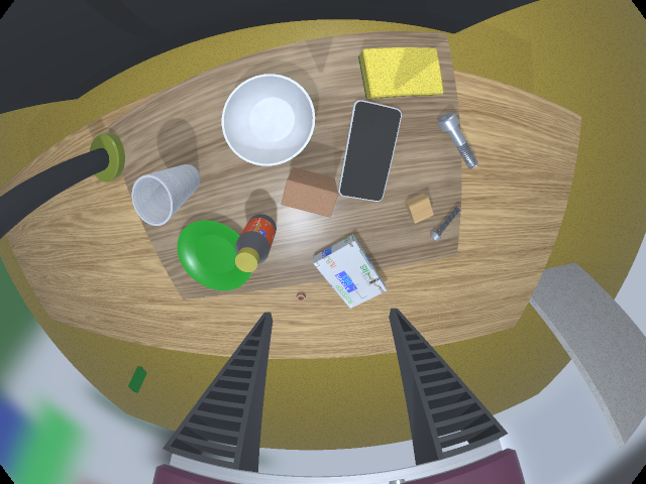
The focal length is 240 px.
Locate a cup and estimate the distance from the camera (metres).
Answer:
(156, 197), 0.292 metres

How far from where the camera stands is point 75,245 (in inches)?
15.46

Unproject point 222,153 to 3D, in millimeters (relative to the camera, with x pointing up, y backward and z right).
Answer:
(130, -324, -148)

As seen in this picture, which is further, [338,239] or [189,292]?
[189,292]

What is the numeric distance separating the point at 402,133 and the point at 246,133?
0.220m

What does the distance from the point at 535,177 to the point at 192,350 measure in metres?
0.912

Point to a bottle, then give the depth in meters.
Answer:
[254, 242], 0.307 meters

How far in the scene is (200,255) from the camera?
40.4cm

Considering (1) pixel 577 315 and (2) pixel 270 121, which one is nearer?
(2) pixel 270 121

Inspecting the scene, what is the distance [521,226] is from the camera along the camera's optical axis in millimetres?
391

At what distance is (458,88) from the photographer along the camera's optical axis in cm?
27.6

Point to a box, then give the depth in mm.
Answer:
(310, 192), 280 mm

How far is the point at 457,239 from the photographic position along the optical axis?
0.402 m

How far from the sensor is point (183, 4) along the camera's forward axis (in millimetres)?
360

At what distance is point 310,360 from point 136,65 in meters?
2.022

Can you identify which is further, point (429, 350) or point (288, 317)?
point (288, 317)

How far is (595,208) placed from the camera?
1017 mm

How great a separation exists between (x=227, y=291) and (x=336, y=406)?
222.6 centimetres

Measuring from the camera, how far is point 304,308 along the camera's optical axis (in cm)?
47.3

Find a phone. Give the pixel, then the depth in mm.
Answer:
(369, 150), 320 mm

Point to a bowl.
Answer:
(267, 119)

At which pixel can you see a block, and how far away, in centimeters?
(419,208), 34.8 centimeters

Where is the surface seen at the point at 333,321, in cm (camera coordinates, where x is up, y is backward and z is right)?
(-16.6, -49.4, 2.2)
